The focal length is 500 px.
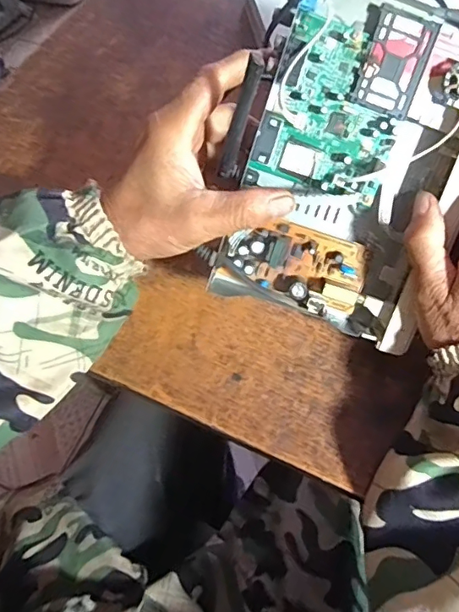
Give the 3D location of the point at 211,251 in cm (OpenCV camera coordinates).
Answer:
(-1.0, -3.8, 33.1)

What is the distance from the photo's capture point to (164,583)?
1.690ft

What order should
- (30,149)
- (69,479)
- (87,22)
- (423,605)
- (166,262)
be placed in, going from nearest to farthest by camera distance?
(423,605)
(166,262)
(30,149)
(87,22)
(69,479)

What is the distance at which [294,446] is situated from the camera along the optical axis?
0.348 m

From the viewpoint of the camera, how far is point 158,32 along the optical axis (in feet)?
1.658

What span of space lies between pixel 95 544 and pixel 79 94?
43.3 cm

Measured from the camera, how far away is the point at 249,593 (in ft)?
1.848

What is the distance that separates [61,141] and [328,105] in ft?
0.855

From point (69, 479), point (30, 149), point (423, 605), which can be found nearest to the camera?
point (423, 605)

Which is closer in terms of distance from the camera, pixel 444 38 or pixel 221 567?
pixel 444 38

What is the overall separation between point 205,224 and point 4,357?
154 mm

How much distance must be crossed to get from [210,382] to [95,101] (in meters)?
0.290

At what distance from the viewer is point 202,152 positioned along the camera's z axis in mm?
341

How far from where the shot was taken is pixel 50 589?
54.8 cm

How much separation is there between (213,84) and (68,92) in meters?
0.240

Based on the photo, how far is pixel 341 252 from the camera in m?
0.345

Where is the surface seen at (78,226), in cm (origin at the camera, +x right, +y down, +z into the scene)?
(-9.2, -5.2, 32.1)

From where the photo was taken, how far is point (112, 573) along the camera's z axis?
0.526 metres

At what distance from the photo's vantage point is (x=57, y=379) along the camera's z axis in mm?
358

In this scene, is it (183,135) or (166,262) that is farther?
(166,262)

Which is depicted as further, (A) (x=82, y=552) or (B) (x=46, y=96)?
(A) (x=82, y=552)

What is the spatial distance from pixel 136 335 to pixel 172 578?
273 mm

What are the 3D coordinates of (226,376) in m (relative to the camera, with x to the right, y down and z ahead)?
(-0.001, 0.047, 0.370)
